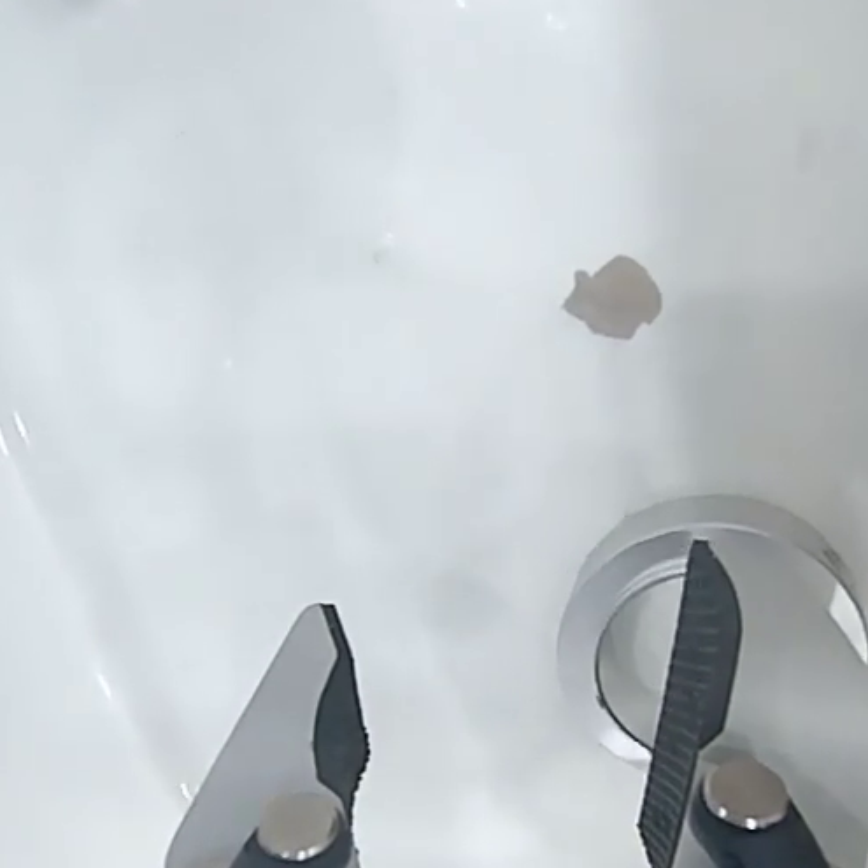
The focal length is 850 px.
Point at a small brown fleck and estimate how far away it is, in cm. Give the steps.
Location: (611, 300)
Endpoints: (579, 270), (648, 322)
Size in pixels = √((648 - 579)² + (322 - 270)²) = 86 px
Physical size ≈ 1.3 cm
Distance from the camera = focal length × physical size / size in pixels = 850 × 1.3 / 86 = 12.8 cm
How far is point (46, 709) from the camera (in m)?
0.195
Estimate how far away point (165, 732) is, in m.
0.191
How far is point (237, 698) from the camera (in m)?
0.183
